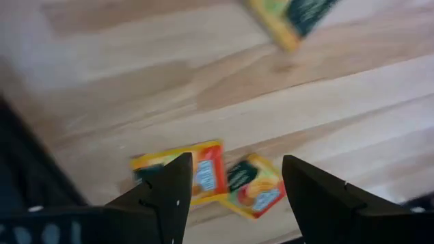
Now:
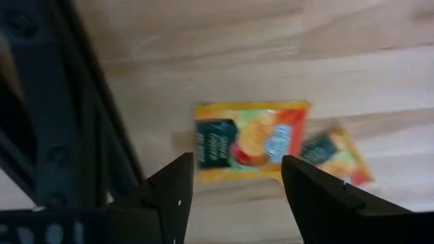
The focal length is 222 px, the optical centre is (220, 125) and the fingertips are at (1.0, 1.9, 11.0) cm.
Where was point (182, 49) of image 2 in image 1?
[107, 120]
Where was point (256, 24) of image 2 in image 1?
[159, 95]
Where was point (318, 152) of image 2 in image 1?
[242, 174]
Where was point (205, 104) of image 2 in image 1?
[138, 156]
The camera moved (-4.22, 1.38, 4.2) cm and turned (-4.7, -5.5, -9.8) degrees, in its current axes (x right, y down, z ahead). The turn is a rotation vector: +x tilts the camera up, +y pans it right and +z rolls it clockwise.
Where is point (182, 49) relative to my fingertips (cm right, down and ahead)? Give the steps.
Match in image 1: (107, 120)
Lens distortion: small
Without the rotation = (107, 120) rotated by (4.7, 5.5, 9.8) degrees = (136, 86)
Parallax in x = 136 - 182 = -46 px
Pixels from centre = 136 - 220 = -84 px
Depth = (focal length * move right - pixels from centre * move ahead) / parallax = (222 * (-4.22) - (-84) * 4.2) / (-46) = (-936.84 - (-352.8)) / (-46) = -584.04 / (-46) = 12.7 cm
Right of the camera = (x - centre x) * depth / focal length = (182 - 220) * 12.7 / 222 = -2.2 cm
Down from the camera = (y - centre y) * depth / focal length = (49 - 125) * 12.7 / 222 = -4.3 cm
From the fingertips = (right, down, depth) - fingertips = (-2.2, -4.3, 12.7) - (1.0, 1.9, 11.0) = (-3.2, -6.2, 1.7) cm
Would closing now pinch that exact spot? no
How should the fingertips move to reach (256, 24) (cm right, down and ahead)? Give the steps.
Match in image 1: (159, 95)
Lens distortion: small
Without the rotation = (159, 95) rotated by (4.7, 5.5, 9.8) degrees = (188, 69)
Parallax in x = 188 - 256 = -68 px
Pixels from centre = 188 - 220 = -32 px
Depth = (focal length * move right - pixels from centre * move ahead) / parallax = (222 * (-4.22) - (-32) * 4.2) / (-68) = (-936.84 - (-134.4)) / (-68) = -802.44 / (-68) = 11.8 cm
Right of the camera = (x - centre x) * depth / focal length = (256 - 220) * 11.8 / 222 = 1.9 cm
Down from the camera = (y - centre y) * depth / focal length = (24 - 125) * 11.8 / 222 = -5.4 cm
From the fingertips = (right, down, depth) - fingertips = (1.9, -5.4, 11.8) - (1.0, 1.9, 11.0) = (0.9, -7.3, 0.8) cm
Would closing now pinch that exact spot? no
